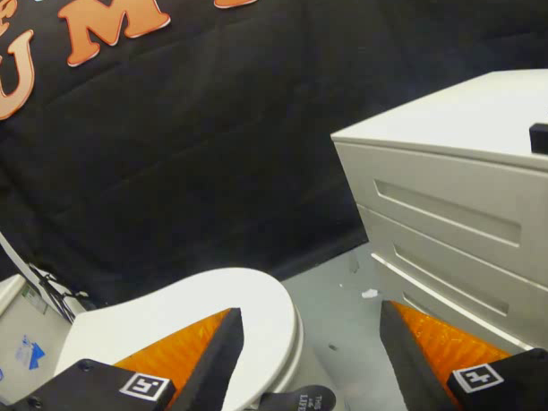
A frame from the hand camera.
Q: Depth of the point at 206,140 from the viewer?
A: approximately 0.913m
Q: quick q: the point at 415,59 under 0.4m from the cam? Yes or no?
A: no
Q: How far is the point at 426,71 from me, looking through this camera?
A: approximately 0.932m
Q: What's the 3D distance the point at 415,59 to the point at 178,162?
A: approximately 0.985m
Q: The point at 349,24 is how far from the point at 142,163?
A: approximately 0.899m
